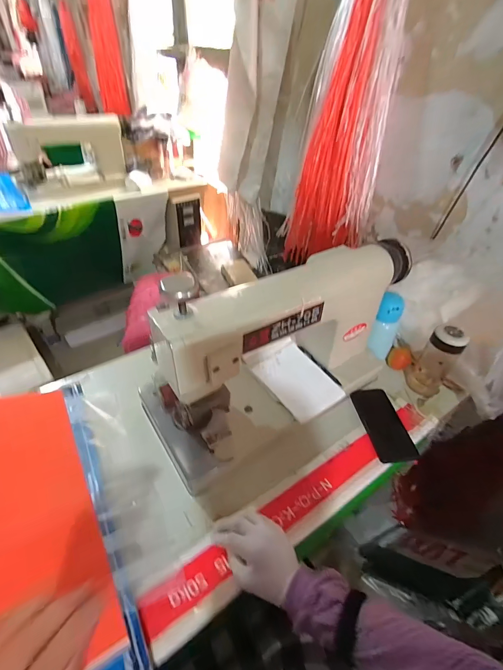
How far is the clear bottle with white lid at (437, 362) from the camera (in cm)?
72.1
